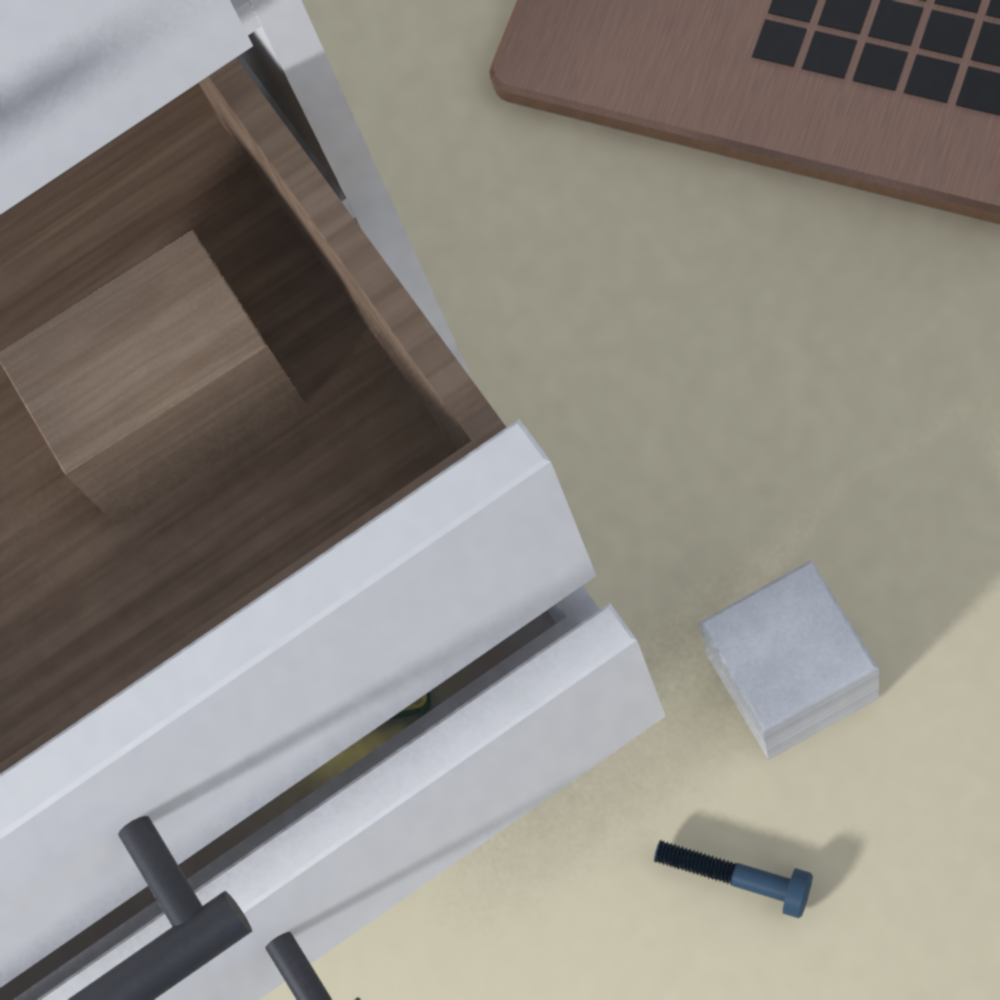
From where the picture was taken, the cube located at (790, 659) is about 68.6 cm away.
The 3D distance between the block located at (149, 379) and the bolt located at (741, 876) comes to 28.2 cm.
Of the pair the block located at (149, 379) and the bolt located at (741, 876), the one farther out is the bolt.
The Euclidean distance from the spot at pixel (930, 197) to the spot at pixel (249, 961) measures 37.1 cm.
When the spot at pixel (334, 42) and the spot at pixel (96, 774) are compared by camera distance, the farther is the spot at pixel (334, 42).
In camera coordinates, the spot at pixel (930, 197) has a depth of 76.6 cm.
The camera is separated from the spot at pixel (868, 694) by 70.6 cm.
